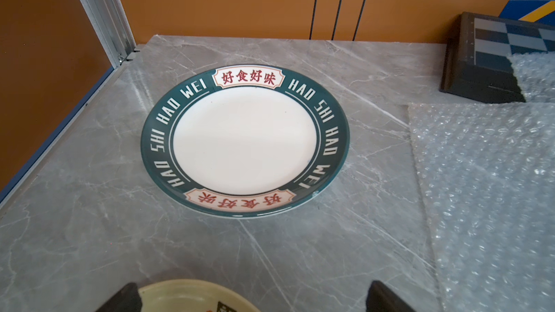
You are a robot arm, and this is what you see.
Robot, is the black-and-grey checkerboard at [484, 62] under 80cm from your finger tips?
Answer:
Yes
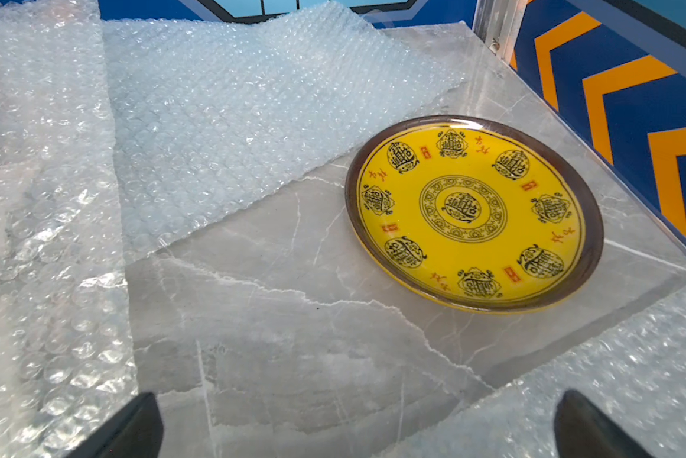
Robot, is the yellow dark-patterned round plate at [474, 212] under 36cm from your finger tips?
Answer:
Yes
